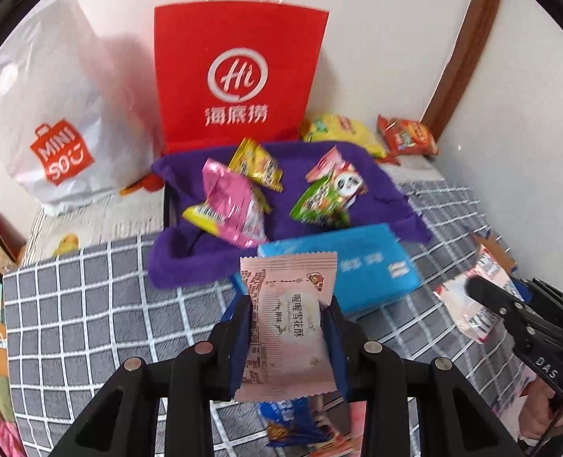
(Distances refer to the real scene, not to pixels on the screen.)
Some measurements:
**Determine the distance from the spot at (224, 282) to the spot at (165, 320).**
7.7 centimetres

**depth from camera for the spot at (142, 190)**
32.9 centimetres

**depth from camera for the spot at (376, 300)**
20.3 centimetres

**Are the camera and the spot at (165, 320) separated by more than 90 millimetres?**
Yep

